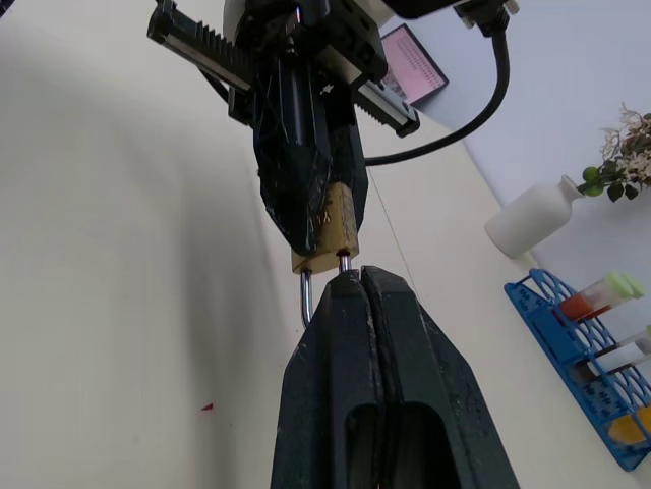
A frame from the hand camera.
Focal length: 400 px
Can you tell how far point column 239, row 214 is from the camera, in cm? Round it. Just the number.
33
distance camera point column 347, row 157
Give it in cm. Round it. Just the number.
14
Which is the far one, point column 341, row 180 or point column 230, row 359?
point column 230, row 359
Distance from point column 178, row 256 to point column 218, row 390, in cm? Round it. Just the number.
9
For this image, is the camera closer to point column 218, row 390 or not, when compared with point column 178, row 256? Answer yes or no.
yes
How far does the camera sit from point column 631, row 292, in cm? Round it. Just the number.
53
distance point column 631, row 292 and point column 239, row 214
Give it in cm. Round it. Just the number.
53
